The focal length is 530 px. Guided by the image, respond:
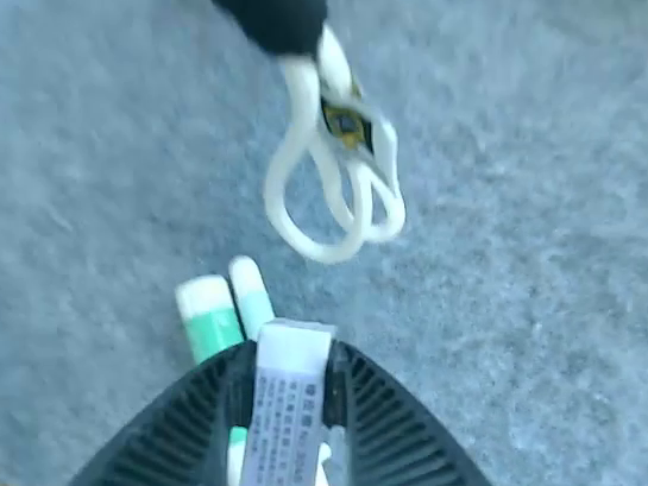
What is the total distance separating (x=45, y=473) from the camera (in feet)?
0.676

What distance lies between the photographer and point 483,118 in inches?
8.15

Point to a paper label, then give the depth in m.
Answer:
(282, 446), 0.118 m

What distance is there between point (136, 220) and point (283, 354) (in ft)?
0.409

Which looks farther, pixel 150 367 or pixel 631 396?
pixel 150 367

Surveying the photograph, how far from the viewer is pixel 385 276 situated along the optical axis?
0.202 meters

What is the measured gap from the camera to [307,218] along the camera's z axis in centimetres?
21.0

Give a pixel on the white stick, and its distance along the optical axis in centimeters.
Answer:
(295, 341), 12.3 centimeters

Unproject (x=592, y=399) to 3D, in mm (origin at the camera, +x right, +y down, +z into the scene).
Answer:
(92, 54, 183)

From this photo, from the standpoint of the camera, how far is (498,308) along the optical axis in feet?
0.636

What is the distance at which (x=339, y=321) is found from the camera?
0.201 m

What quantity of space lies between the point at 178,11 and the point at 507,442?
0.216 metres

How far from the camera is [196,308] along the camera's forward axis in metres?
0.191

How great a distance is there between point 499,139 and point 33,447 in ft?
0.712

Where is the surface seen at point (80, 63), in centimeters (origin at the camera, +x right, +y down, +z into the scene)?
(-10.7, -7.9, 23.7)

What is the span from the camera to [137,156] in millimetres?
225

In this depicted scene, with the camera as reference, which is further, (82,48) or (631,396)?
(82,48)

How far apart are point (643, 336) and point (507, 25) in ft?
0.413

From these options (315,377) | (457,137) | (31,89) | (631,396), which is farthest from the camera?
(31,89)
